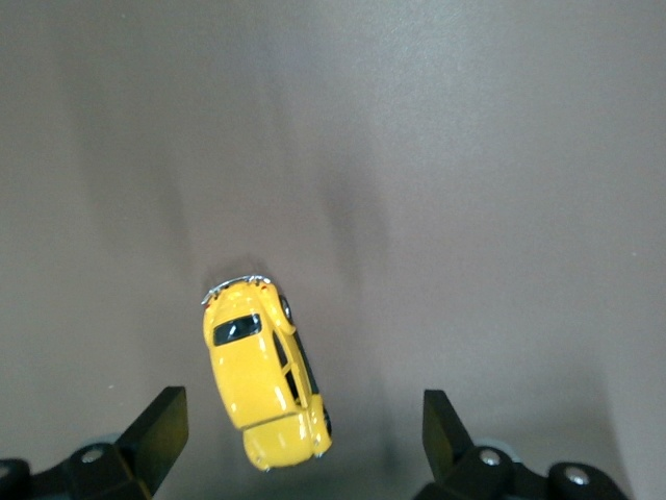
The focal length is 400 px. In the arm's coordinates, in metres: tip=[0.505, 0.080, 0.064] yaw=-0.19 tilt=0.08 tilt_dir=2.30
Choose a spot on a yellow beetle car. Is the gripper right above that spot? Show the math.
Yellow beetle car: at (266, 385)
Going straight down, the gripper lands at: (323, 346)
Offset right in the image ~ -0.026 m
Offset up in the image ~ -0.010 m
Image right, in the arm's axes = (cos(yaw), sin(yaw)) = (cos(-0.19), sin(-0.19)) = (0.982, -0.189)
Image up, in the arm's axes = (-sin(yaw), cos(yaw)) = (0.189, 0.982)
Move = offset right * image right + offset up * image up = -0.026 * (0.982, -0.189) + (-0.010) * (0.189, 0.982) = (-0.027, -0.005) m
Goal = tip + move = (0.505, 0.080) + (-0.027, -0.005) = (0.478, 0.075) m
Length of the move = sqrt((-0.027)**2 + (-0.005)**2) = 0.027 m
Lined up (within 0.02 m)? 0.027 >= 0.02, so no
